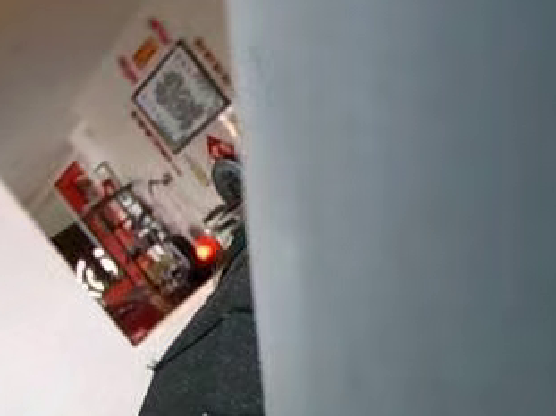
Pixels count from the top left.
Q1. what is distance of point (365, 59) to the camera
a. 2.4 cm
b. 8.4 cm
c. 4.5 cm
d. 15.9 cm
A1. c.

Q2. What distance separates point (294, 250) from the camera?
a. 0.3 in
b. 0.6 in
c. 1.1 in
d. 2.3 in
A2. d.

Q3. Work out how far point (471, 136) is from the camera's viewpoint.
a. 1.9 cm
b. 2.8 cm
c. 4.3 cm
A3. c.

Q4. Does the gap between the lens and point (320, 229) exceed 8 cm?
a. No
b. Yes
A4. a.

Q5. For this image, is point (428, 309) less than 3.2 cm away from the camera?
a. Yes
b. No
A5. b.

